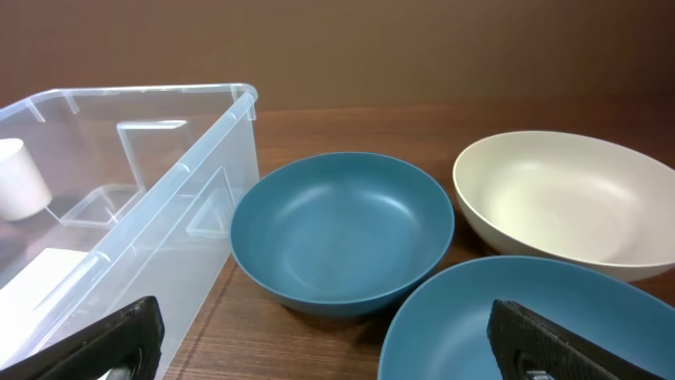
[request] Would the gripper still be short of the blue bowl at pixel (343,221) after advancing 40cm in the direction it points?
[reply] no
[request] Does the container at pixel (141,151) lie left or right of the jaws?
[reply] Going by the photo, left.
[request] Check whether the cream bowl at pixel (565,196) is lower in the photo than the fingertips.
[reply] No.
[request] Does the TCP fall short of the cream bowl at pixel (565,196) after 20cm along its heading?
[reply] yes
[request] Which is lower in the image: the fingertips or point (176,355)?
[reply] Point (176,355) is lower in the image.
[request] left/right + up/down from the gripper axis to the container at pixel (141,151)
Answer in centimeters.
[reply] Shift 23.3cm left and 5.7cm down.
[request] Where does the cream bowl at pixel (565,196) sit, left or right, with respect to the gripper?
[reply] Right.
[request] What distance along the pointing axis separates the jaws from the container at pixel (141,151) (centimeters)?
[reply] About 31.6cm.
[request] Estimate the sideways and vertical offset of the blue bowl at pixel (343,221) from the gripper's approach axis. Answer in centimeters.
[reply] Shift 0.8cm right and 11.4cm down.
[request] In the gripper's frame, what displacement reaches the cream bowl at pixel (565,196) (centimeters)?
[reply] Go 25.0cm right, 9.0cm down and 26.2cm forward.
